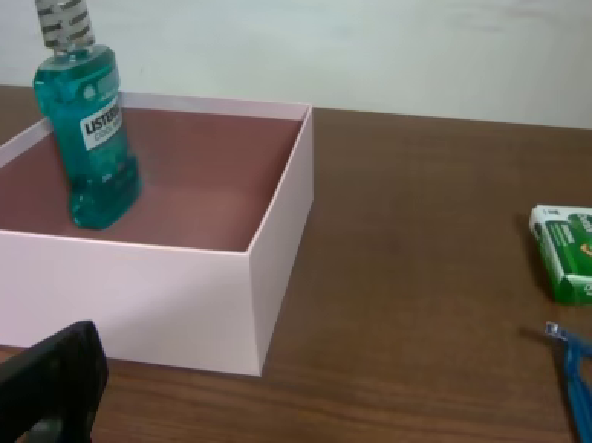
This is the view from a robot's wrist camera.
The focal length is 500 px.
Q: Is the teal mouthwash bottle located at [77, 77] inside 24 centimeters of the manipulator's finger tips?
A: No.
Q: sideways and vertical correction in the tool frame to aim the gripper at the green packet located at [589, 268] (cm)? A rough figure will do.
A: 17 centimeters to the right; 13 centimeters down.
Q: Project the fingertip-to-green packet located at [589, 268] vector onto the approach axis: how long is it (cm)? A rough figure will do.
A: 21 centimeters.
